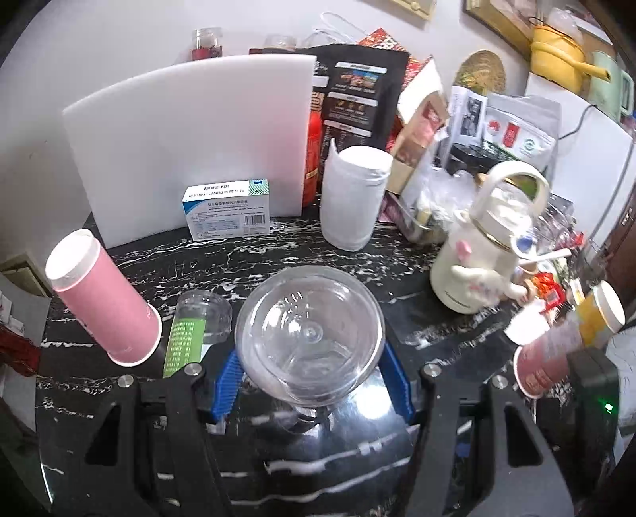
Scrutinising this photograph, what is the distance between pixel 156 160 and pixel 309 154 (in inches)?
8.71

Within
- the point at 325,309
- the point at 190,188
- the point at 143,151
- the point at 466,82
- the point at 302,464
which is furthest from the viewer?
the point at 466,82

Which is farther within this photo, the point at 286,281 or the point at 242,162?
the point at 242,162

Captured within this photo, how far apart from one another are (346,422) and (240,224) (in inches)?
11.16

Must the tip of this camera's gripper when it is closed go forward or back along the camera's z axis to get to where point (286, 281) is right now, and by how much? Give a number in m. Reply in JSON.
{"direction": "back", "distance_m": 0.025}

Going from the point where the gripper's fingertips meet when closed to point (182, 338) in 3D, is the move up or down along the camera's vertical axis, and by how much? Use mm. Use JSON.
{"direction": "down", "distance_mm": 36}

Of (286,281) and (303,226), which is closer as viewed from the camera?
(286,281)

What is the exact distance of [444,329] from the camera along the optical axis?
0.876 feet

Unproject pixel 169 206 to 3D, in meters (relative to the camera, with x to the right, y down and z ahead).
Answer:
(-0.221, -0.074, 0.323)

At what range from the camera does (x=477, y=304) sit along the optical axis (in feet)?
0.749

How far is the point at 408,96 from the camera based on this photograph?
0.348m

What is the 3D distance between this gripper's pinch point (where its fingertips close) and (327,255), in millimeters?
216

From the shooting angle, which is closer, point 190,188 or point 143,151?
point 143,151

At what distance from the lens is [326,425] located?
0.612ft

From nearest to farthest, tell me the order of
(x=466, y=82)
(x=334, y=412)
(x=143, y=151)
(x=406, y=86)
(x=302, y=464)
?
(x=302, y=464) → (x=334, y=412) → (x=143, y=151) → (x=406, y=86) → (x=466, y=82)

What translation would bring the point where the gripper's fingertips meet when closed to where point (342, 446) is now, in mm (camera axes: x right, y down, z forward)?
(27, 141, 42)

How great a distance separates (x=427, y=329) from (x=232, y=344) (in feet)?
0.824

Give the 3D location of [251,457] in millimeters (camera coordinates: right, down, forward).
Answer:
(-56, 181, 157)

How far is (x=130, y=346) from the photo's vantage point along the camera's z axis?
18.6cm

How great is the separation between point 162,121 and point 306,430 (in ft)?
1.248

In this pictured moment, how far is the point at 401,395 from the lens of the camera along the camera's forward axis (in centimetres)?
7.1

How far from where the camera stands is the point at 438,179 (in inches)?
11.03

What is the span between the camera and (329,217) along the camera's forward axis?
339 mm

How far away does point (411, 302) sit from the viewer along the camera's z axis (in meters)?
0.295

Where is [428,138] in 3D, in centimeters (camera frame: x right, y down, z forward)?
(18.5, -18.7, 33.1)

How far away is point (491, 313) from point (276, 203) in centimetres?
37.4

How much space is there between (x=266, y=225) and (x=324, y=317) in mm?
271
